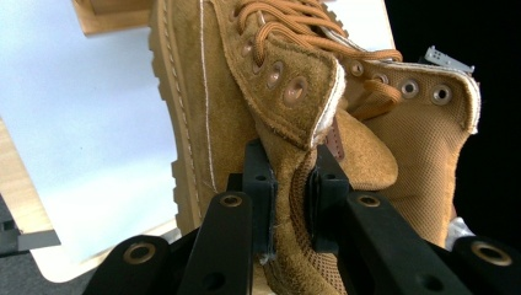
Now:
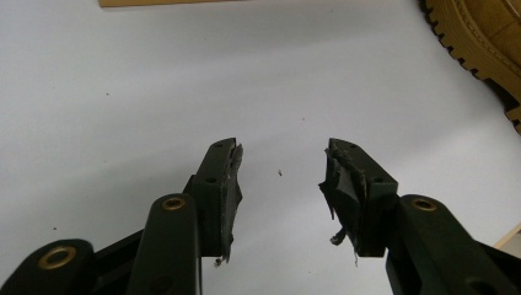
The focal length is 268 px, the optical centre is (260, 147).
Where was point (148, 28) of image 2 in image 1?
[112, 46]
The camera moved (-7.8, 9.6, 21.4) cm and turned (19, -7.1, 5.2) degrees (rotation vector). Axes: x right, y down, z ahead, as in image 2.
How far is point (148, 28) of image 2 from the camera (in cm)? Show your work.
Same point in image 1: (112, 46)
Lens distortion: small
Without the rotation = (112, 46) rotated by (-19, 7.1, -5.2) degrees = (156, 153)
Parallax in y = 153 - 28 = 125 px
Pixels from centre = 153 - 147 = 6 px
Depth = (focal length * move down - pixels from centre * move ahead) / parallax = (268 * 9.6 - 6 * 21.4) / 125 = (2572.8 - 128.4) / 125 = 2444.4 / 125 = 19.6 cm
